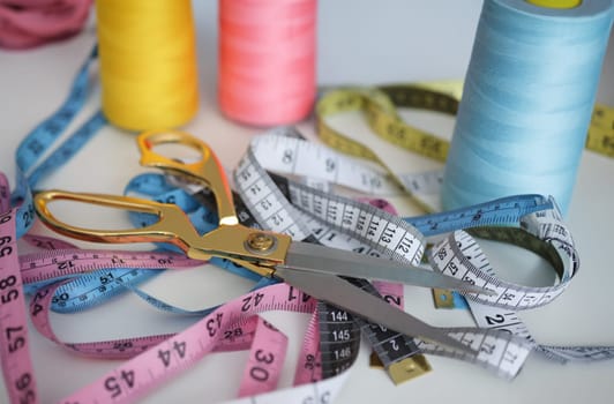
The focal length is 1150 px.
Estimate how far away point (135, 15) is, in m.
0.68
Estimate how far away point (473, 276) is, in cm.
57.9
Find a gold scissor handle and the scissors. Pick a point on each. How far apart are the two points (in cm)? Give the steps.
Gold scissor handle: pixel (150, 233), depth ≈ 58.4 cm
Scissors: pixel (256, 242), depth ≈ 58.1 cm
Offset across the image ≈ 5.4 cm
Depth offset = 58.4 - 58.1 = 0.3 cm
Total distance = √(offset across the image² + depth offset²) = √(5.4² + 0.3²) = 5.4 cm
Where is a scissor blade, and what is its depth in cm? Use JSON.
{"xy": [367, 268], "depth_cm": 56.7}
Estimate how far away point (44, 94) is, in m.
0.76
